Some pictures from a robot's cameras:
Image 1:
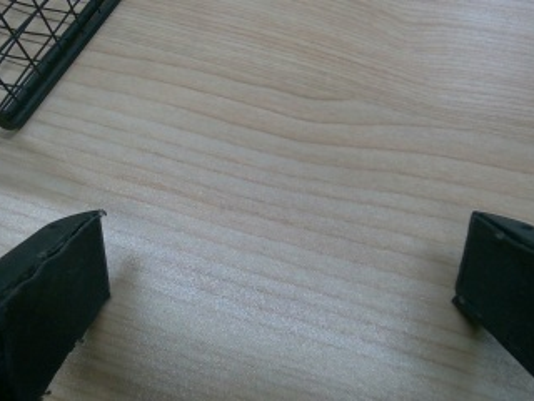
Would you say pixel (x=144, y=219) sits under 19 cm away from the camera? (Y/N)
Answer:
Y
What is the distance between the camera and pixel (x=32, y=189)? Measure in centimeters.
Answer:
11 cm
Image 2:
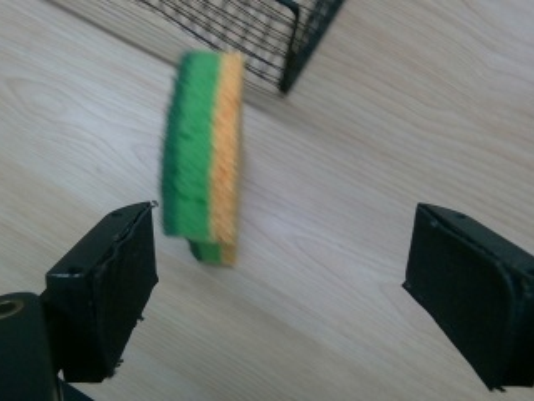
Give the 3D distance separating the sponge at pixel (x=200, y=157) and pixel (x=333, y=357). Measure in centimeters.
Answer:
15 cm
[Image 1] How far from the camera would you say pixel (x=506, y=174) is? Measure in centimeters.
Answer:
12 cm
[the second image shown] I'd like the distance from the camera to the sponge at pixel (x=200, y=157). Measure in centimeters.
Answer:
13 cm
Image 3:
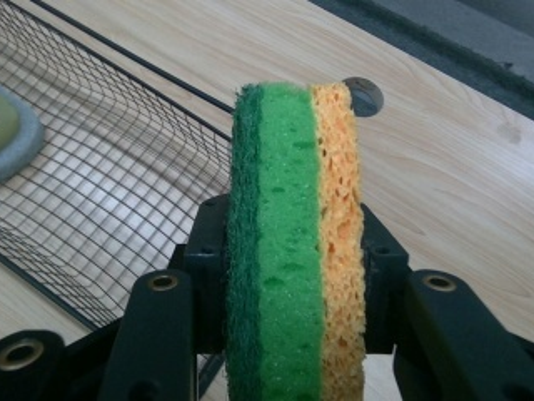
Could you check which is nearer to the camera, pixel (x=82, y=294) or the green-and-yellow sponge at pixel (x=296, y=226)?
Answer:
the green-and-yellow sponge at pixel (x=296, y=226)
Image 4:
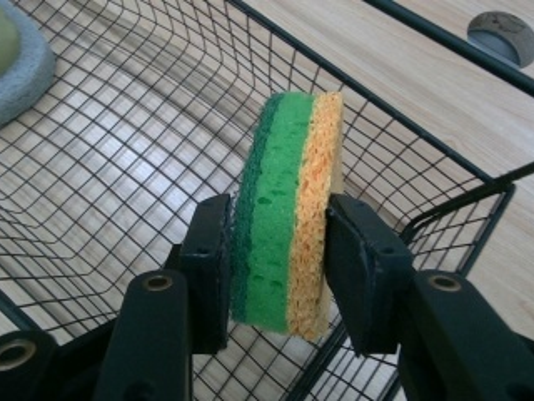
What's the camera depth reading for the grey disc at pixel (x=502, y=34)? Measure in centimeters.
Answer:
28 cm
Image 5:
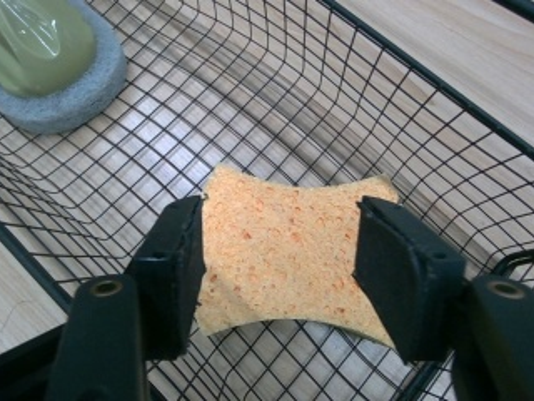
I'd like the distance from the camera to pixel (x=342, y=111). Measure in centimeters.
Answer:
22 cm
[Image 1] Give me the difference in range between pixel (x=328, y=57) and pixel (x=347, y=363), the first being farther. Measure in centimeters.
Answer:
5 cm
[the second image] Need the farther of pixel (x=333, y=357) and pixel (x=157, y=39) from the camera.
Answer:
pixel (x=157, y=39)
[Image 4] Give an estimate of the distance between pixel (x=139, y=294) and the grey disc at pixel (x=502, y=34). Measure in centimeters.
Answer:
32 cm
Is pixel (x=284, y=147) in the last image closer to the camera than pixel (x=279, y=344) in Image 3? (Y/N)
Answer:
N
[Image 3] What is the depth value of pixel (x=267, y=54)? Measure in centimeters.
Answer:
38 cm
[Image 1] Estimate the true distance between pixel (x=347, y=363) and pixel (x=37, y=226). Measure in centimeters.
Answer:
9 cm
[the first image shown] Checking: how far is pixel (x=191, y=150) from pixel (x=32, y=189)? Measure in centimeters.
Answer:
5 cm
